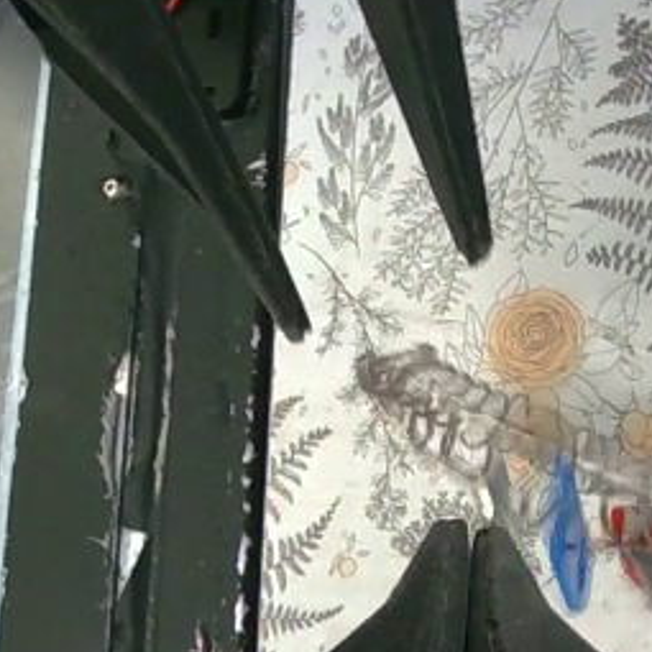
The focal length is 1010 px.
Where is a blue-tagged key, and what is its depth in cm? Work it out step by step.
Location: (566, 527)
Opposite edges: (570, 464), (570, 609)
Span in the image = 609 − 464 = 145 px
Real span ≈ 5.4 cm
Depth = focal length × real span ÷ span in the image = 1010 × 5.4 ÷ 145 = 37.6 cm
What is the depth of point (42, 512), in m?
0.44
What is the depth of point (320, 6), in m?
0.45
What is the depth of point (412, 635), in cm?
9.9
